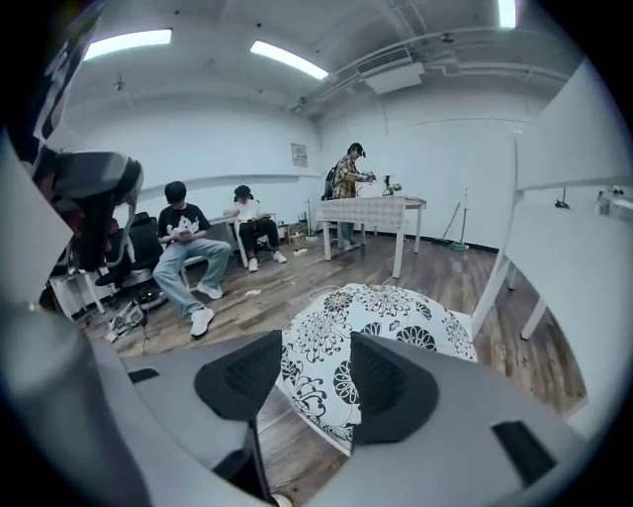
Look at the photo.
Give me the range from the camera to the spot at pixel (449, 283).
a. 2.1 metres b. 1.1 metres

b

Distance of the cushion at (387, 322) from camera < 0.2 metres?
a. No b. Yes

a

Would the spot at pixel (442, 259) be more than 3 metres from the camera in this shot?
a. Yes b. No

b

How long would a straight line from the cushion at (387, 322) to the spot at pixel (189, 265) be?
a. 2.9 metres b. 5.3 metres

a

